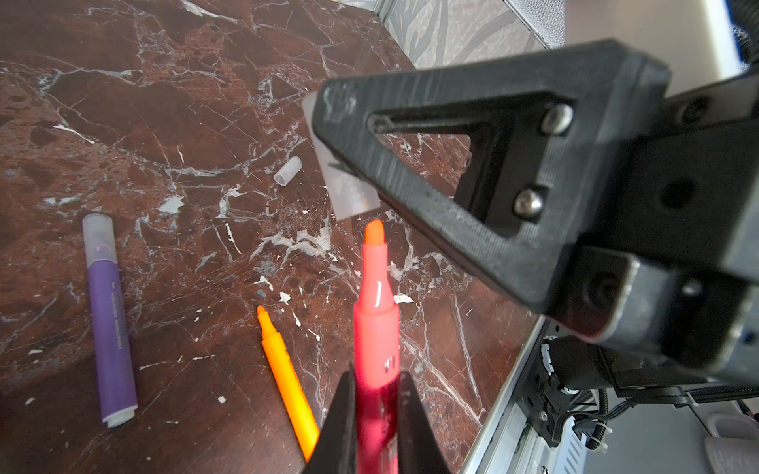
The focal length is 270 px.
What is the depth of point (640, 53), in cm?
6.2
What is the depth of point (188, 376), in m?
0.19
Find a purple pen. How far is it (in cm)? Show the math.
Location: (117, 390)
Opposite edges: (96, 213), (121, 423)
Apparent size = √((121 − 96)² + (423 − 213)²) = 211 px
True size ≈ 13.6 cm
Distance from the camera = focal length × true size ÷ apparent size = 270 × 13.6 ÷ 211 = 17.4 cm
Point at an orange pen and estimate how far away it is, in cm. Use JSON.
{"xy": [288, 384], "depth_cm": 20.5}
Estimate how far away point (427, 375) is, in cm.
28.2
